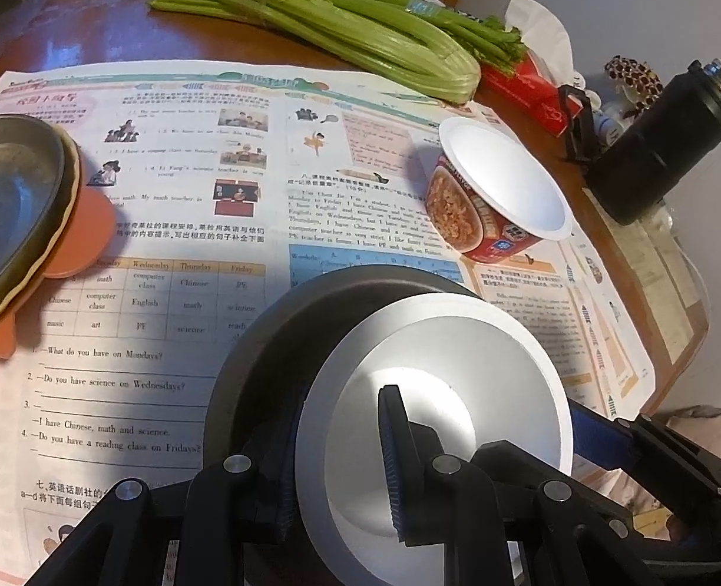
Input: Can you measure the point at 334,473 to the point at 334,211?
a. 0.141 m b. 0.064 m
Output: a
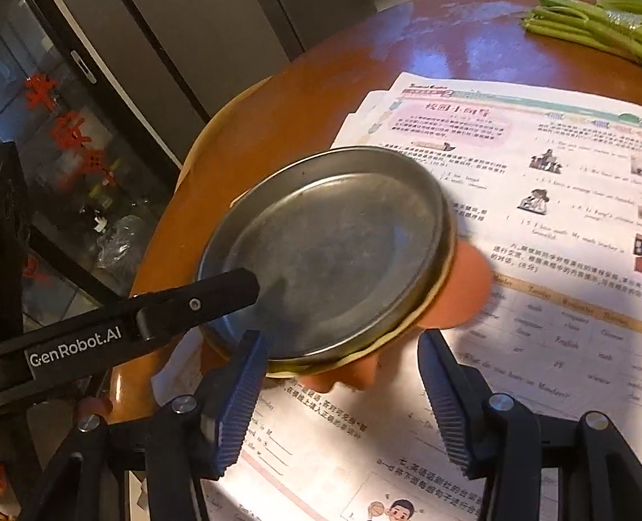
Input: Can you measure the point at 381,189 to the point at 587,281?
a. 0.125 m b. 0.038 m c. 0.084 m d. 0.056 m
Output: a
